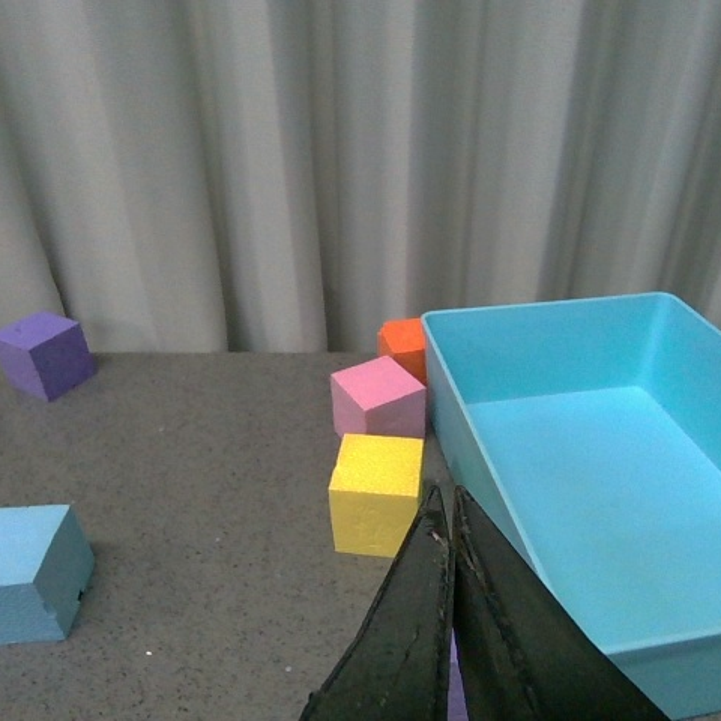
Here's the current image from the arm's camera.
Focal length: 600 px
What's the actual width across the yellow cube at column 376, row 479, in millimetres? 57 millimetres
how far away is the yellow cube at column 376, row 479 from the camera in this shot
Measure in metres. 0.383 metres
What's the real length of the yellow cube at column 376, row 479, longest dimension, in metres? 0.082 metres
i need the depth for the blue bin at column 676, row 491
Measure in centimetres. 46.1 centimetres
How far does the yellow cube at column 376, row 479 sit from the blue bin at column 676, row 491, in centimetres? 24.6 centimetres
